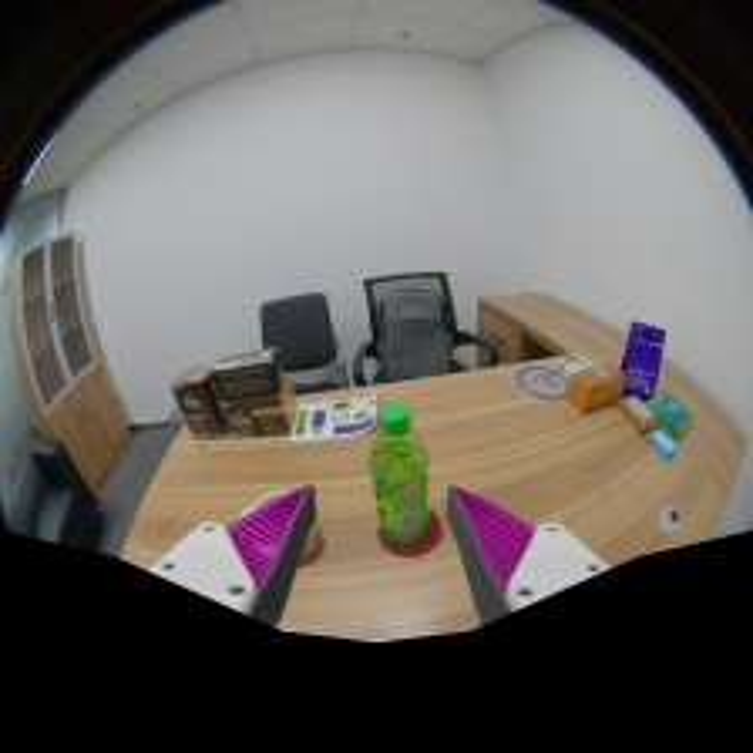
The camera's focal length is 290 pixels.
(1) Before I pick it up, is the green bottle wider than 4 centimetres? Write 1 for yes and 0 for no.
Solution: 1
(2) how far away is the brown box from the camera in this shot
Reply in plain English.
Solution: 48.9 centimetres, roughly.
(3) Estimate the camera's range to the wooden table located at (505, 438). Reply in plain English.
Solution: It's 50.1 centimetres away.
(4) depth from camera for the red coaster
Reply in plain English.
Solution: Depth: 33.2 centimetres.
